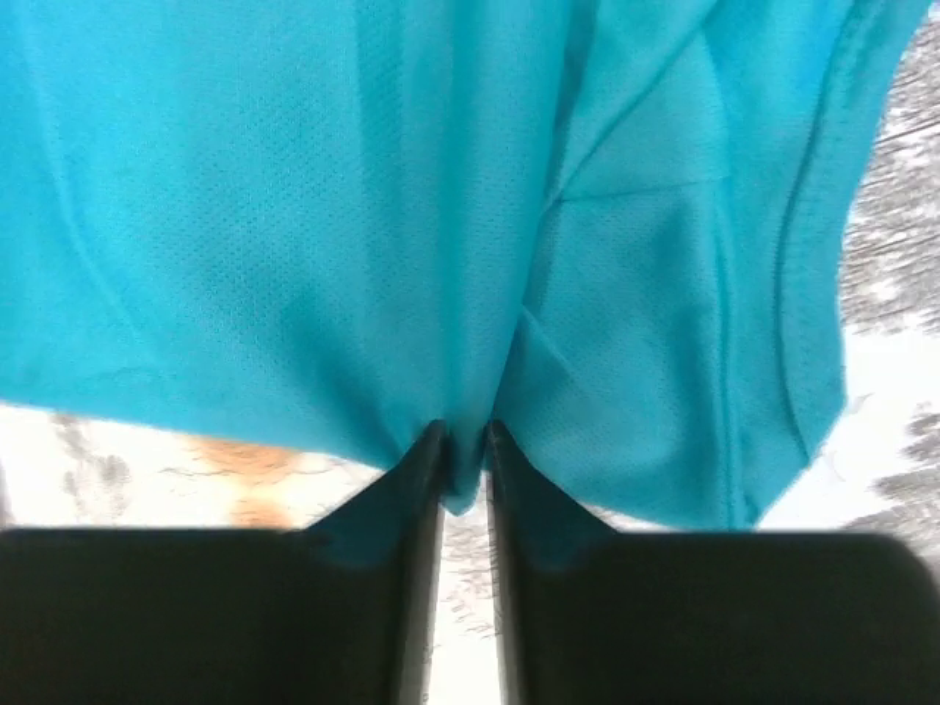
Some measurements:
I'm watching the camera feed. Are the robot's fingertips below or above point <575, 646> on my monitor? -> above
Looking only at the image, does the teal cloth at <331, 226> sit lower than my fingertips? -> no
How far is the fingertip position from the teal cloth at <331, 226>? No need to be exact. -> 6 cm
